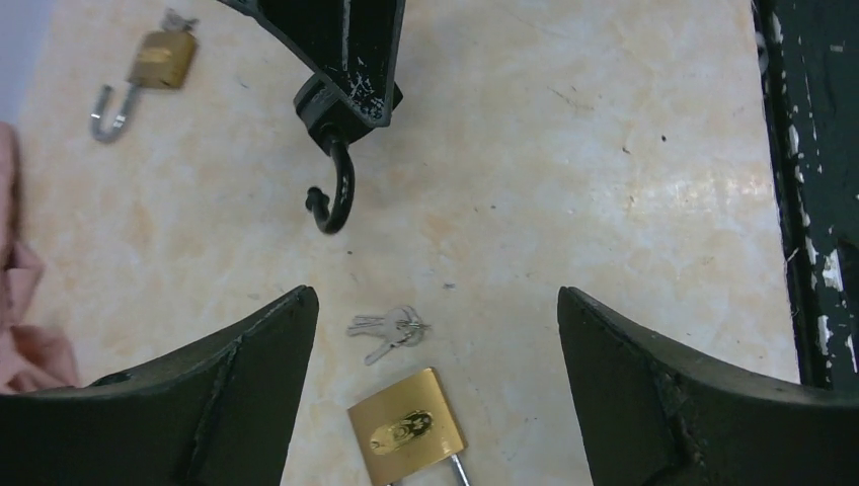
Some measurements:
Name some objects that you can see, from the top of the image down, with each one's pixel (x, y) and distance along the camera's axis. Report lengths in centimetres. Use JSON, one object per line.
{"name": "silver key", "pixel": [171, 20], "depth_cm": 42.0}
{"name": "brass padlock", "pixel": [163, 60], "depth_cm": 39.1}
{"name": "black hook", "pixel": [334, 146], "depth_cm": 21.5}
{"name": "silver key", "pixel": [401, 326], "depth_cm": 26.1}
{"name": "brass padlock", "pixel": [408, 426], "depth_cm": 22.9}

